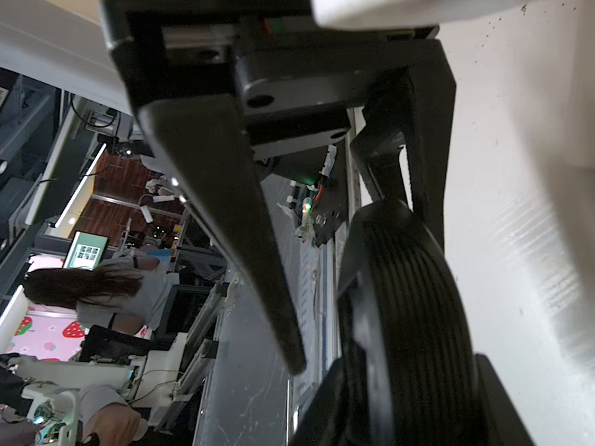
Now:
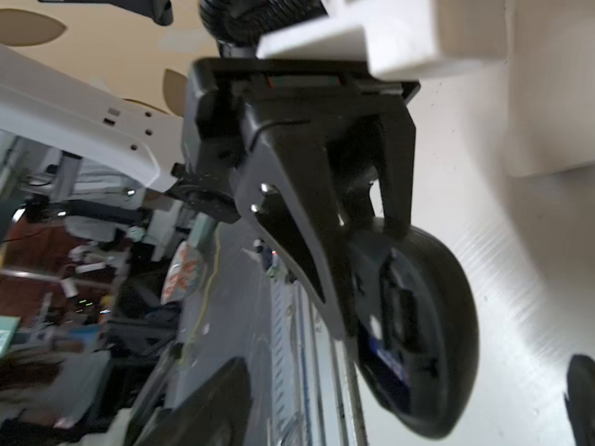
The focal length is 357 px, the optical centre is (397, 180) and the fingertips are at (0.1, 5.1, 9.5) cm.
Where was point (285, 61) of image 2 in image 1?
out of view
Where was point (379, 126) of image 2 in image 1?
[408, 82]
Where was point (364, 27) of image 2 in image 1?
out of view
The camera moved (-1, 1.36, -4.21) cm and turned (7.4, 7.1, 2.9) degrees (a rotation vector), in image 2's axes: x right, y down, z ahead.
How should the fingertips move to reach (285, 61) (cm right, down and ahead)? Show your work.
Match in image 1: out of view, so can't triangulate
Estimated depth ≈ 14.6 cm
Right of the camera ≈ -4.6 cm
Down from the camera ≈ -4.5 cm
From the fingertips = (right, down, depth) − fingertips = (-4.6, -4.5, 14.6) − (0.1, 5.1, 9.5) = (-4.7, -9.6, 5.1) cm
Would closing now pinch that exact spot? no
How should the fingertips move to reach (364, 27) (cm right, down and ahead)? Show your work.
Match in image 1: out of view, so can't triangulate
Estimated depth ≈ 10.2 cm
Right of the camera ≈ -0.9 cm
Down from the camera ≈ -4.1 cm
From the fingertips = (right, down, depth) − fingertips = (-0.9, -4.1, 10.2) − (0.1, 5.1, 9.5) = (-1.0, -9.2, 0.7) cm
Would closing now pinch that exact spot? no
